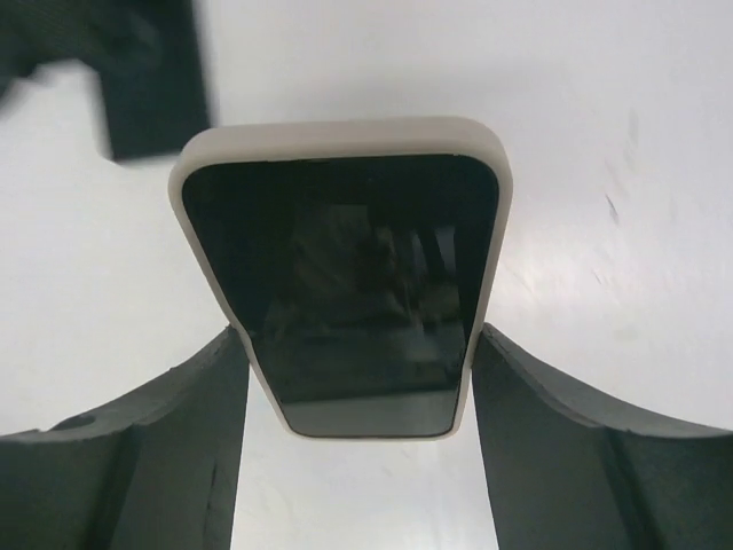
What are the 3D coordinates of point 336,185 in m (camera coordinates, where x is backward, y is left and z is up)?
(-0.093, 0.007, 0.020)

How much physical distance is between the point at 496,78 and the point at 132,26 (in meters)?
0.18

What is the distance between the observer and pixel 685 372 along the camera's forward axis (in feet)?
0.80

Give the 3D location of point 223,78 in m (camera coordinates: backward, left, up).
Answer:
(-0.262, 0.085, 0.120)

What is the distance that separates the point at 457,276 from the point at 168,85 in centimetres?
22.8

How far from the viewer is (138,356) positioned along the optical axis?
29.3 centimetres

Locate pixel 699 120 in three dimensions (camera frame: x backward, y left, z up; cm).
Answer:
(-22.8, -17.1, 8.3)

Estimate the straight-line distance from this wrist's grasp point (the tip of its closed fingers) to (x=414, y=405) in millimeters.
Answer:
37

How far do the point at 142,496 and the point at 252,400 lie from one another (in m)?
0.22

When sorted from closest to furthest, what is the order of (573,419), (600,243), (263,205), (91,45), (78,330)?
1. (573,419)
2. (263,205)
3. (91,45)
4. (600,243)
5. (78,330)

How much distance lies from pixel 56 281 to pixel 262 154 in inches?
10.97

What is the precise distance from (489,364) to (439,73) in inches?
7.15

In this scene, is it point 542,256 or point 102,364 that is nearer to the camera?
point 542,256

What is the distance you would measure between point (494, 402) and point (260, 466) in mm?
218

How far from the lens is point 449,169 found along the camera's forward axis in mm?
90

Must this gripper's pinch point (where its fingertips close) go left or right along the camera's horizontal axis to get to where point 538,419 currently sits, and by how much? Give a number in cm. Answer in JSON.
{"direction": "right", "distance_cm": 3.6}

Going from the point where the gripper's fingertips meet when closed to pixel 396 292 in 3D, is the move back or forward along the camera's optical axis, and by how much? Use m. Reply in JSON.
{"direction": "back", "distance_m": 0.031}

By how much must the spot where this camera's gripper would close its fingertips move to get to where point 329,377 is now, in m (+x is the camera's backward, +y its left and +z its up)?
(-0.001, 0.012, -0.015)

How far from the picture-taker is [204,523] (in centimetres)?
9.9

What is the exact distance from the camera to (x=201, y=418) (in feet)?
0.32

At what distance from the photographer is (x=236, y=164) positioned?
90 millimetres

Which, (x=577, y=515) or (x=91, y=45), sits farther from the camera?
(x=91, y=45)

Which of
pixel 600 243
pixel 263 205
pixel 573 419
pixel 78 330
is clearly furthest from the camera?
pixel 78 330

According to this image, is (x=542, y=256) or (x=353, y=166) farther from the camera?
(x=542, y=256)

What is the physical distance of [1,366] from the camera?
310 millimetres

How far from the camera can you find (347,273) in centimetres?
11.3

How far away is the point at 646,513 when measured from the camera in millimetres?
59
